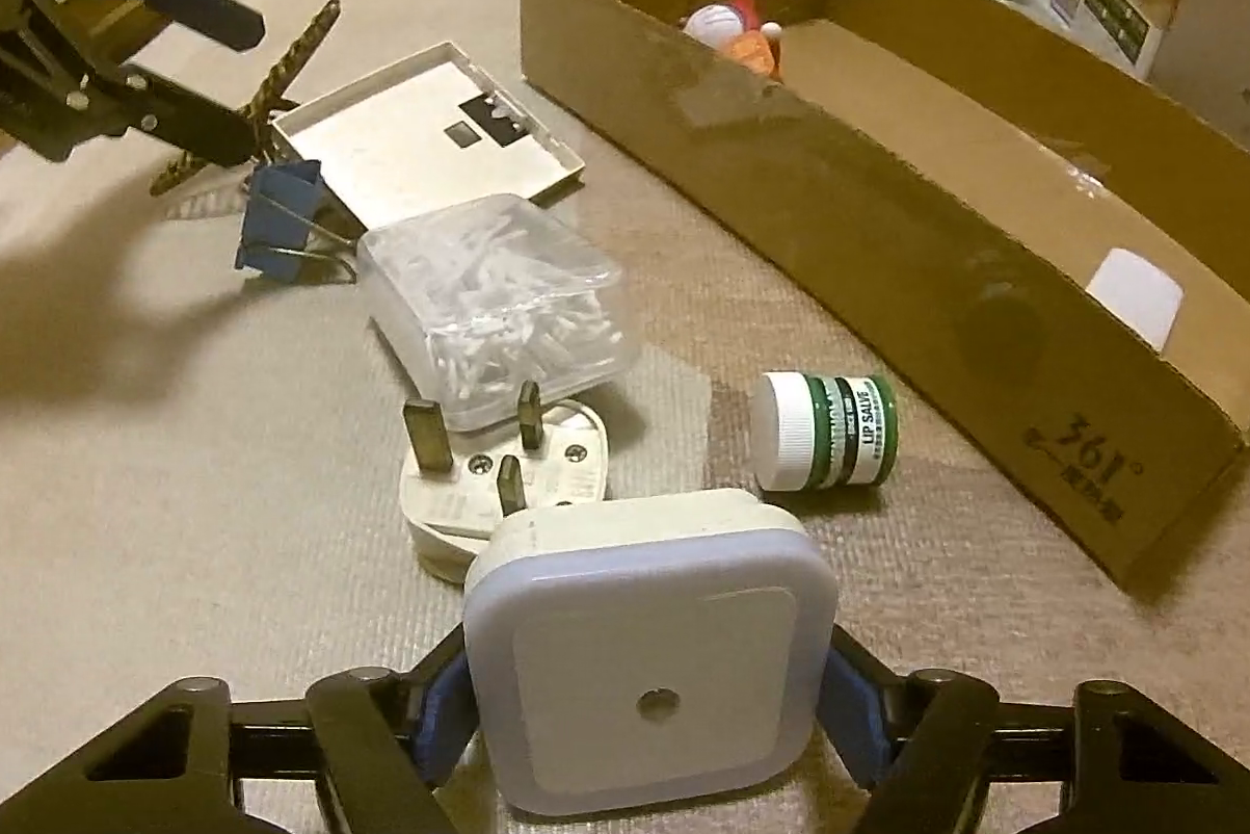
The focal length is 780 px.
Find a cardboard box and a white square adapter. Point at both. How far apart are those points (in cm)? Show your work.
Cardboard box: pixel (898, 176), depth ~ 19.3 cm
White square adapter: pixel (649, 645), depth ~ 10.8 cm
Gap across the image ~ 12.1 cm
Depth gap = 19.3 - 10.8 = 8.5 cm
Straight-line distance = sqrt(gap across the image**2 + depth gap**2) = sqrt(12.1**2 + 8.5**2) = 14.8 cm
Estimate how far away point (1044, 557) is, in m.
0.197
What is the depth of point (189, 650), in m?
0.162
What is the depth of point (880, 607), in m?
0.186
